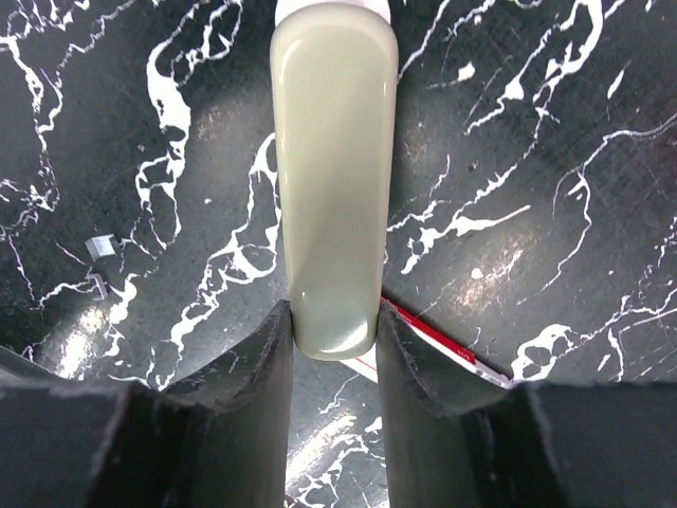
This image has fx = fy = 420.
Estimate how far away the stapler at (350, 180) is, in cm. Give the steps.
Actual size ~ 2.7 cm
Edges: (279, 180), (389, 180)
Apparent size = 389 - 279 = 110 px
Depth = focal length * actual size / apparent size = 420 * 2.7 / 110 = 10.3 cm
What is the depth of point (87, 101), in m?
0.17
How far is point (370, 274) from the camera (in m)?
0.12
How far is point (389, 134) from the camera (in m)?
0.10
